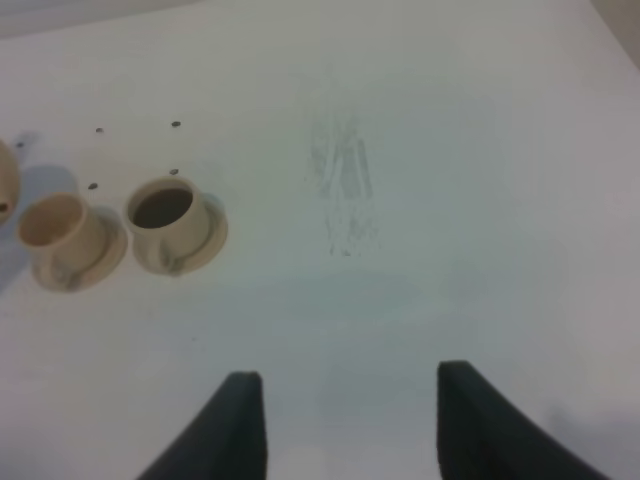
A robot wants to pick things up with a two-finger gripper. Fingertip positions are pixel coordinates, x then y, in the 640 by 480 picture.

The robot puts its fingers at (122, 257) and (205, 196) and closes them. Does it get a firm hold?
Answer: Yes

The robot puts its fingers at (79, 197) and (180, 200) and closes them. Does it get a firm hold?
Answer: No

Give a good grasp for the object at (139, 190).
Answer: [[121, 254], [214, 201]]

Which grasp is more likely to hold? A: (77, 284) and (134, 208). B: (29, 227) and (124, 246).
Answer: B

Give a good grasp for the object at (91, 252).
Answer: [[16, 253], [123, 232]]

